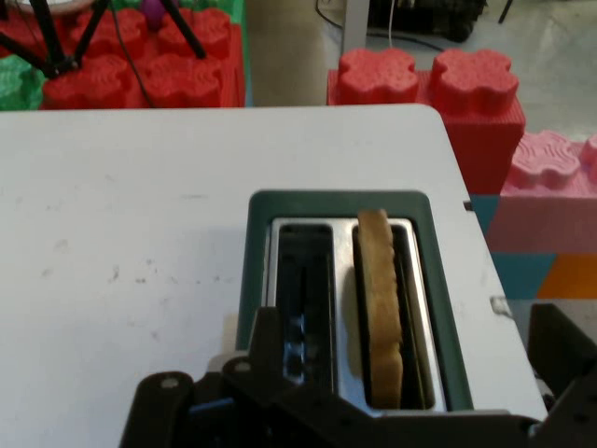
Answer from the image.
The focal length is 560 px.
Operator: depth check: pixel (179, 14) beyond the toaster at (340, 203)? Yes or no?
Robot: yes
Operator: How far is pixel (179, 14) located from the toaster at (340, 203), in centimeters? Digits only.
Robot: 63.7
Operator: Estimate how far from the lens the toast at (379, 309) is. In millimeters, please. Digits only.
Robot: 278
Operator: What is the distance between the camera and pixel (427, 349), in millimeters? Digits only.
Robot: 313
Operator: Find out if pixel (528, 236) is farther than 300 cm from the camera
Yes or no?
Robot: no
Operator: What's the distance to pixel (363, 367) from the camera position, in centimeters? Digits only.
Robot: 31.1
